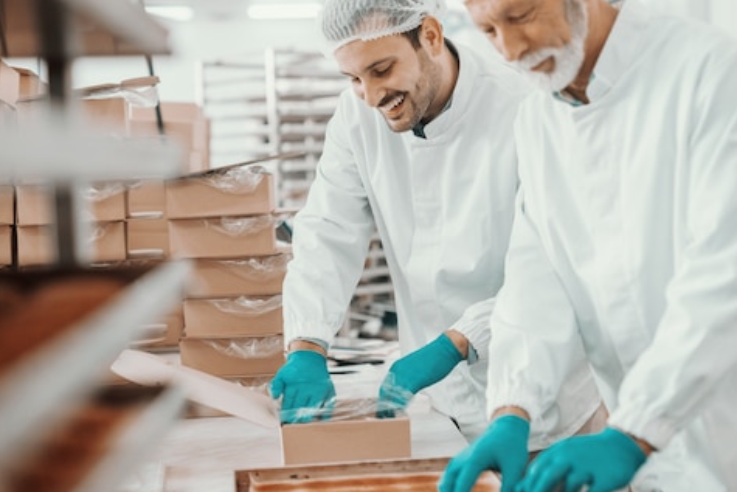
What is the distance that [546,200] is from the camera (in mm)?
1550

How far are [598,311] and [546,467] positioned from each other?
37 centimetres

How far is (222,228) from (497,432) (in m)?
1.43

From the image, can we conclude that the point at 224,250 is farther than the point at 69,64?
Yes

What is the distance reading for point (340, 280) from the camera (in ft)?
7.39

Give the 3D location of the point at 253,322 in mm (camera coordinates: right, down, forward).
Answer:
(-326, 216, 2561)

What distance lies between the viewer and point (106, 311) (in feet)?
2.35

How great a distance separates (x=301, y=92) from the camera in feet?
20.1

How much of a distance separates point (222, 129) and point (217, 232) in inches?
282

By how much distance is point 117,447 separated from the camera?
2.45ft

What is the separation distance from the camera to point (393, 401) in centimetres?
181

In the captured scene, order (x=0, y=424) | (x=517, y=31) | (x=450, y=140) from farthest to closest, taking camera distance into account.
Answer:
(x=450, y=140) > (x=517, y=31) > (x=0, y=424)

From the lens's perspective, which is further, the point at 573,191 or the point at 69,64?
the point at 573,191

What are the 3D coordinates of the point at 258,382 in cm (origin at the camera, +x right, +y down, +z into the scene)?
(-31, 38, 253)

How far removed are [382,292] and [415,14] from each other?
146 inches

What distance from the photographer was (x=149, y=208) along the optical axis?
3115 mm

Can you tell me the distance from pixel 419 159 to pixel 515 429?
0.85 m

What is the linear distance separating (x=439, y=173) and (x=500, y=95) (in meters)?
0.23

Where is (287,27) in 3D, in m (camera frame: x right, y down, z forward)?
(-0.94, -2.56, 10.52)

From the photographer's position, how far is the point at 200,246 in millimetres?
2615

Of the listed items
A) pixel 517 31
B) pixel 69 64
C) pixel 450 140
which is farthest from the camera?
pixel 450 140

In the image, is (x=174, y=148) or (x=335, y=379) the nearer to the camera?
(x=174, y=148)

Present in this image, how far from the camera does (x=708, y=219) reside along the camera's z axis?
4.03ft
